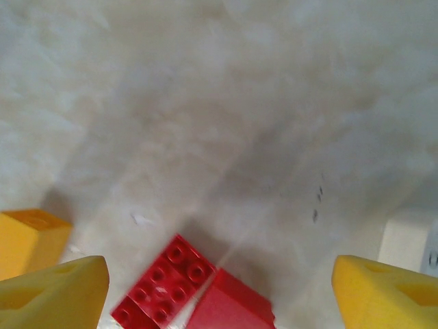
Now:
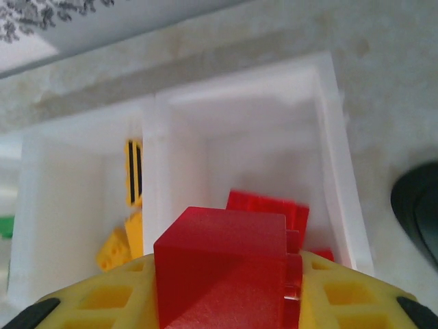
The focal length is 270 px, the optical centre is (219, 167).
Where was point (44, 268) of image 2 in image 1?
out of view
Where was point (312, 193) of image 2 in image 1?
out of view
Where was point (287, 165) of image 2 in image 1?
out of view
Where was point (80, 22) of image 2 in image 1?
out of view
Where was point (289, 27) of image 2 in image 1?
out of view
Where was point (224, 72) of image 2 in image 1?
out of view
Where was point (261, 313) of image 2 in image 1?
moved
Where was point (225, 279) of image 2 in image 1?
moved
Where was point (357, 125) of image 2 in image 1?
out of view
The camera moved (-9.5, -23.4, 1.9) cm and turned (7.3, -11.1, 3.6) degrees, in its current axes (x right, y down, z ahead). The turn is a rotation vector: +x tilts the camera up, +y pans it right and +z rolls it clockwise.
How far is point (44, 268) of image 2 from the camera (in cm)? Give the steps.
Same point in image 1: out of view, so can't triangulate
Estimated depth ≈ 21.2 cm
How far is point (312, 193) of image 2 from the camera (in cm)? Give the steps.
Same point in image 1: out of view, so can't triangulate
Estimated depth ≈ 22.1 cm
